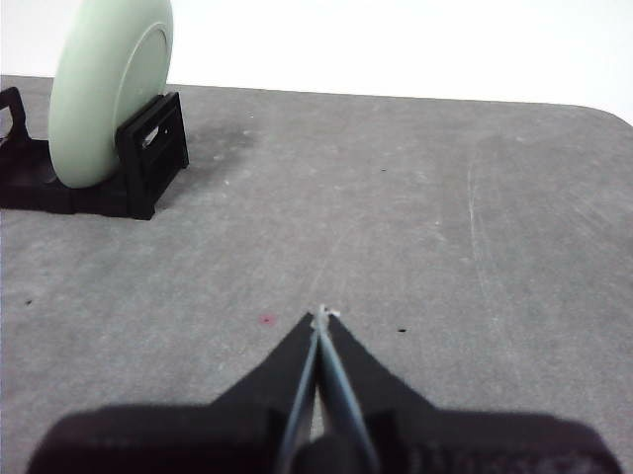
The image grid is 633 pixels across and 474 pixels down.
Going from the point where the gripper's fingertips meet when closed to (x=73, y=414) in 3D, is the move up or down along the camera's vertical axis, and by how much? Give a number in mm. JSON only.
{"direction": "down", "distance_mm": 63}

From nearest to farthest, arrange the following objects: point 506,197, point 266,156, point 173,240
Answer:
point 173,240, point 506,197, point 266,156

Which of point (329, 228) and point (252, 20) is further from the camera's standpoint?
point (252, 20)

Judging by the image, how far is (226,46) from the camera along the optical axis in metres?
0.692

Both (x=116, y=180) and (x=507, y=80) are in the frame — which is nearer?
(x=116, y=180)

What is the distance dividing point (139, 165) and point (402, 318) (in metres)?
0.241

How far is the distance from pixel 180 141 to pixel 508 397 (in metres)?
0.373

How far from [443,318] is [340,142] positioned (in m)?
0.308

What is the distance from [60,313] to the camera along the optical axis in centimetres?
29.0

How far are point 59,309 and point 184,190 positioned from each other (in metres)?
0.174

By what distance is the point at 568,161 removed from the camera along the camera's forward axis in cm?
52.2

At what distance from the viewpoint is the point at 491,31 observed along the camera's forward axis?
65.3 cm

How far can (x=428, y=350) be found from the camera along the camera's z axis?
276mm

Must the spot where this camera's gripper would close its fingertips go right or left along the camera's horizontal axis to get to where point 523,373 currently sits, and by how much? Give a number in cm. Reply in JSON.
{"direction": "right", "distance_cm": 11.6}

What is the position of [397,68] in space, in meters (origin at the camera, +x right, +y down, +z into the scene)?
(0.112, -0.259, 0.692)

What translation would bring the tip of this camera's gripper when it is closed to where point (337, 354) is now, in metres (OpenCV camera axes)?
(0.002, -0.003, -0.023)

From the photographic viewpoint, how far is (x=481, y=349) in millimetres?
277

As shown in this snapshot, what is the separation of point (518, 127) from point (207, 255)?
474 mm

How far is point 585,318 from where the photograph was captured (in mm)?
303

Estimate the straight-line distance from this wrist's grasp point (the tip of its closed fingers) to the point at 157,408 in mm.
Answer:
70

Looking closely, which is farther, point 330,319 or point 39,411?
point 39,411

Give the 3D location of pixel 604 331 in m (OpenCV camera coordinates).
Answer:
(0.184, 0.063, 0.293)

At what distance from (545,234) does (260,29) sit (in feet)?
1.679

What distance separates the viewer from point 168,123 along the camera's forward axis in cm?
42.4

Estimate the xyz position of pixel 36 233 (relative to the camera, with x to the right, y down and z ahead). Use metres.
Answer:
(-0.234, -0.002, 0.363)

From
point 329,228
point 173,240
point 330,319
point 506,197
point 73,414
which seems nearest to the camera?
point 330,319

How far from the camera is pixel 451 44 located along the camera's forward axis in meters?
0.667
